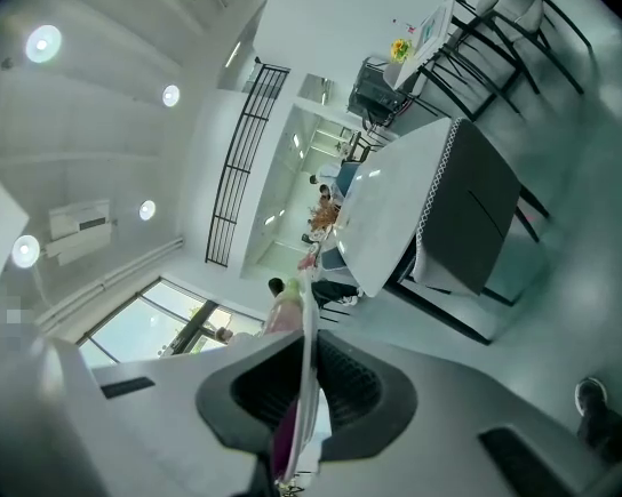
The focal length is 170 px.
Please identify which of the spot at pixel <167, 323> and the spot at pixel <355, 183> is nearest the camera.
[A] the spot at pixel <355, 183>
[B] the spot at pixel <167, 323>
[A]
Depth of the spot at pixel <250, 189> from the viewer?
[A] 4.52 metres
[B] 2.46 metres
[A]
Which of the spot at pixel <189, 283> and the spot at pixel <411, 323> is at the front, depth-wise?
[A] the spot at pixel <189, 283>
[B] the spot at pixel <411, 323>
[B]
